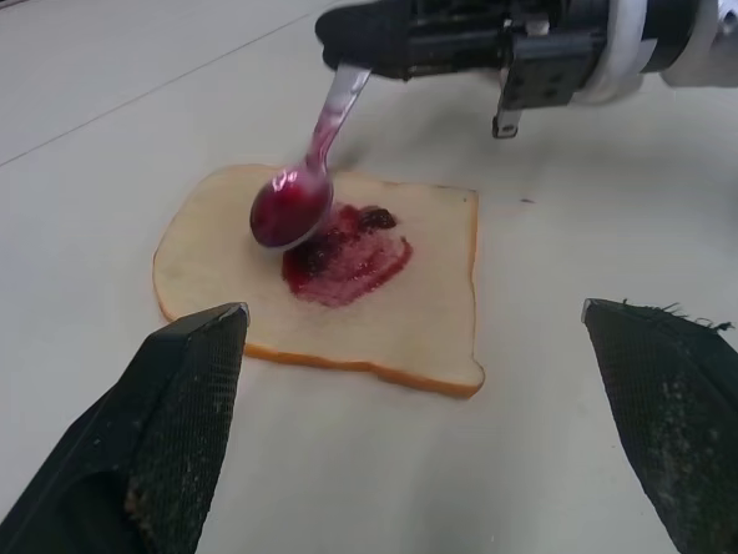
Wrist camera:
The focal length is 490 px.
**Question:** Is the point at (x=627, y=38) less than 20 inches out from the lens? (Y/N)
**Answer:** Y.

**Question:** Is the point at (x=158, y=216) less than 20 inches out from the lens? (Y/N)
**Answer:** Y.

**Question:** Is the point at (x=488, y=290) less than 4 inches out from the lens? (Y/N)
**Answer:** N.

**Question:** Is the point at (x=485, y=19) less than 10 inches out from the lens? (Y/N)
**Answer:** Y.

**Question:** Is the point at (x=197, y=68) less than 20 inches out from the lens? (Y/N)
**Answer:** Y.

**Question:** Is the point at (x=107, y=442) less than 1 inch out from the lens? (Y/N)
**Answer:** N.

